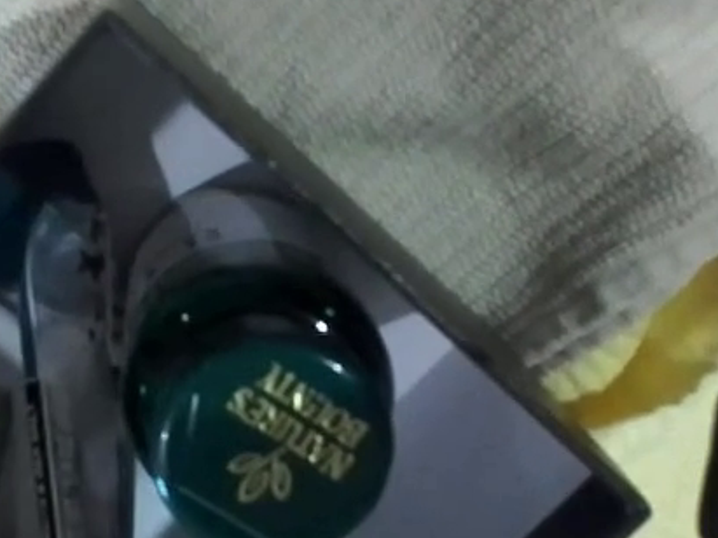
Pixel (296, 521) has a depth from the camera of 21 centimeters.
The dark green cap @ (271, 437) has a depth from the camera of 21 centimeters.
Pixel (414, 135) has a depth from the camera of 31 centimeters.
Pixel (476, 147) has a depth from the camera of 31 centimeters.
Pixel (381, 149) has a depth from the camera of 31 centimeters.
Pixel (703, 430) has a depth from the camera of 32 centimeters.
